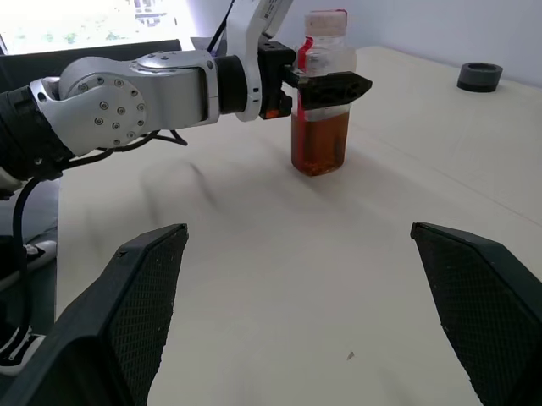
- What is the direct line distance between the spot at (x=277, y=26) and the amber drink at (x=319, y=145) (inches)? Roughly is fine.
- Roughly 5 inches in a straight line.
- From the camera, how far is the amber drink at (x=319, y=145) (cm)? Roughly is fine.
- Roughly 35 centimetres from the viewpoint.
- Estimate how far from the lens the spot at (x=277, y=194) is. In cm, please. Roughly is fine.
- Somewhere near 35 centimetres.
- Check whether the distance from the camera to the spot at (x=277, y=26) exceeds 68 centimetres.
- No.
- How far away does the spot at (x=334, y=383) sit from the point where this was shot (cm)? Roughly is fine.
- Roughly 19 centimetres from the viewpoint.
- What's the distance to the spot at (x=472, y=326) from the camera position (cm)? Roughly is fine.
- 7 centimetres from the camera.
